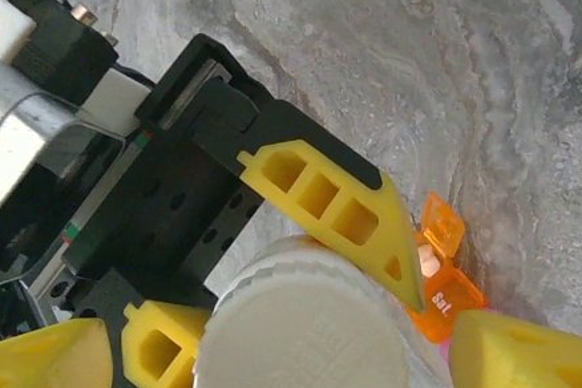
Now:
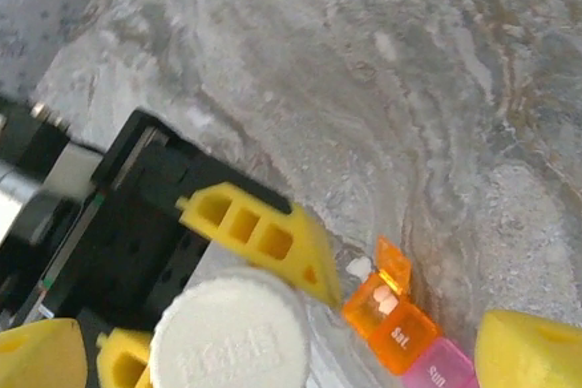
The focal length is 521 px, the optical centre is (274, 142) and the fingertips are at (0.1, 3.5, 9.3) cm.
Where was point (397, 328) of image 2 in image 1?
[439, 294]
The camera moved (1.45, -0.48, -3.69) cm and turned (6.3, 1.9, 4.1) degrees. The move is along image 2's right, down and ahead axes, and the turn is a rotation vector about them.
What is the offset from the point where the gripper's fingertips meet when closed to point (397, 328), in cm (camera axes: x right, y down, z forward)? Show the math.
Same point in image 1: (439, 294)
Lens distortion: small
Corrected for the turn = (439, 294) rotated by (-6.3, -1.9, -4.1) degrees = (439, 344)
Disparity in x = 439 − 397 = 42 px
Pixels from centre = 439 − 274 = 165 px
Depth = (focal length × move right − pixels from centre × move ahead) / disparity = (521 × 1.45 − 165 × (-3.69)) / 42 = (755.45 − (-608.85)) / 42 = 1364.3 / 42 = 32.5 cm
Right of the camera = (x − centre x) × depth / focal length = (397 − 274) × 32.5 / 521 = 7.7 cm
Down from the camera = (y − centre y) × depth / focal length = (328 − 142) × 32.5 / 521 = 11.6 cm
Offset = (right, down, depth) − fingertips = (7.7, 11.6, 32.5) − (0.1, 3.5, 9.3) = (7.6, 8.1, 23.2) cm
If I closed now, would that point be between the fingertips? no
